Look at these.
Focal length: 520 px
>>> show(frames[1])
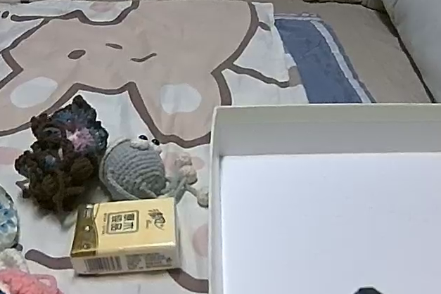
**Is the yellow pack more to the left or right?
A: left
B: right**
A

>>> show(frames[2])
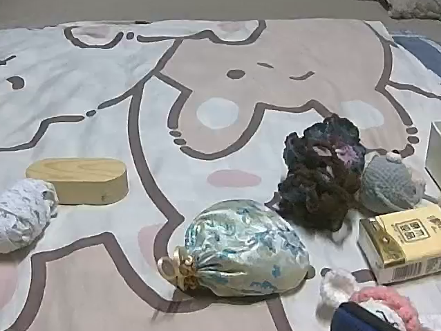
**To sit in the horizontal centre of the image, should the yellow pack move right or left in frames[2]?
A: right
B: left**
B

